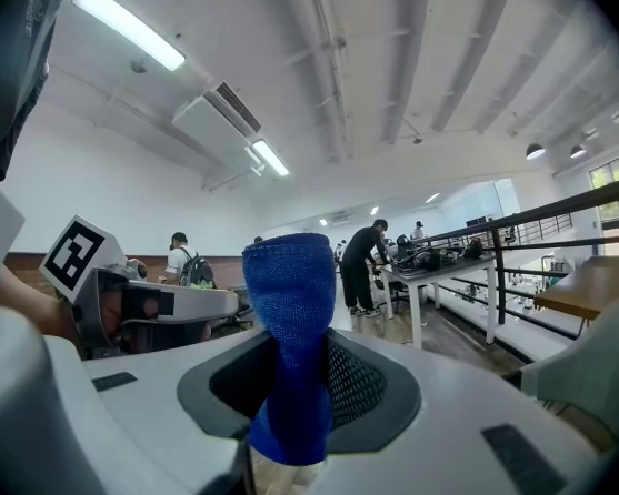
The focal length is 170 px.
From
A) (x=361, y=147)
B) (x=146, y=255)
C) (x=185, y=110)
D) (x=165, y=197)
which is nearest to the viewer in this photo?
(x=185, y=110)

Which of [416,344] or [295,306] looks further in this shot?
[416,344]

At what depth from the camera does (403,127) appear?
3181 mm

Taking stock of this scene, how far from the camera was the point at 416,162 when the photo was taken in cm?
376.1

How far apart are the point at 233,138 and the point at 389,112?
10.113ft

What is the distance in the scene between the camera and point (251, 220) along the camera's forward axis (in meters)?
4.306

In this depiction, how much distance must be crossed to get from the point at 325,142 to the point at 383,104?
142.1cm

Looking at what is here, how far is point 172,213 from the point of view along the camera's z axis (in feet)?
7.317

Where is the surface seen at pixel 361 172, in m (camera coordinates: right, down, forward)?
(1.352, -1.916, 4.051)

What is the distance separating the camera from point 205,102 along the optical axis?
124.9 centimetres

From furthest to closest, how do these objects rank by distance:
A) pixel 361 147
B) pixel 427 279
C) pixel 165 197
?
1. pixel 361 147
2. pixel 165 197
3. pixel 427 279

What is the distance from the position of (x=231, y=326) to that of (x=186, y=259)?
1.781 m

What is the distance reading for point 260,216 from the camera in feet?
15.134

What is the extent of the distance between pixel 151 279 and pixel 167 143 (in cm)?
211.2

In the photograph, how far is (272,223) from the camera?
4.568m

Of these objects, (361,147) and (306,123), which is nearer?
(306,123)

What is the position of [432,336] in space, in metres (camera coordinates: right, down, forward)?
(1.291, 0.922, 1.431)

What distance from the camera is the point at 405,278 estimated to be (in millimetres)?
1190

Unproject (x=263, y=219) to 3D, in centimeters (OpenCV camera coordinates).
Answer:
(-127.7, -80.0, 460.0)

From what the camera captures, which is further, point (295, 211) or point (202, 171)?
point (295, 211)

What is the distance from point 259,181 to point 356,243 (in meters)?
2.926

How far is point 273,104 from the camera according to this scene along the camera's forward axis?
2.140 metres

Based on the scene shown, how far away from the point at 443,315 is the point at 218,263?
3.734 m
